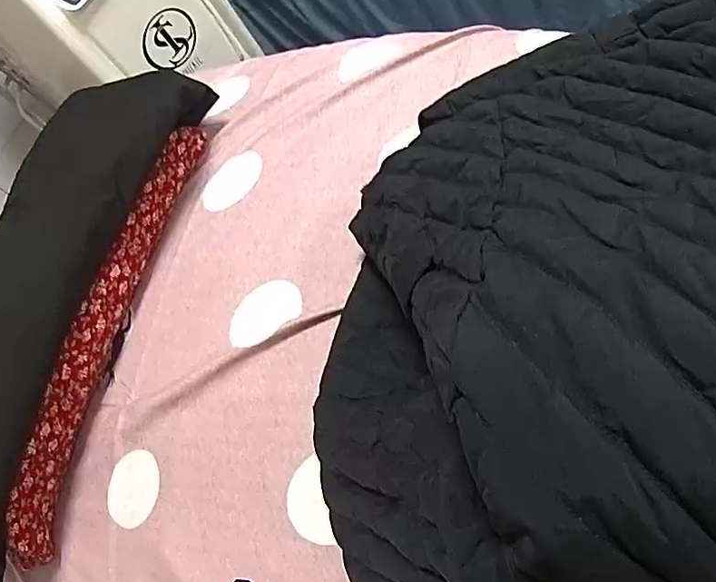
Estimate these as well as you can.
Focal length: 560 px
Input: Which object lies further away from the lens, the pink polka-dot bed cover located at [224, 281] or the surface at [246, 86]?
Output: The surface at [246, 86] is deeper.
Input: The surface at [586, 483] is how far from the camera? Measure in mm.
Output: Its depth is about 135 millimetres.
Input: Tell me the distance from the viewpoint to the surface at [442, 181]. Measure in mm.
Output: Depth: 315 millimetres.
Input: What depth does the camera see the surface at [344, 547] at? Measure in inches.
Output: Somewhere near 12.6 inches.
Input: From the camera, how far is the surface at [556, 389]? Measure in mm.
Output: Roughly 149 millimetres.
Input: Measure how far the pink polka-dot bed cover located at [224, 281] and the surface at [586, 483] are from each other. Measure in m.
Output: roughly 0.448 metres
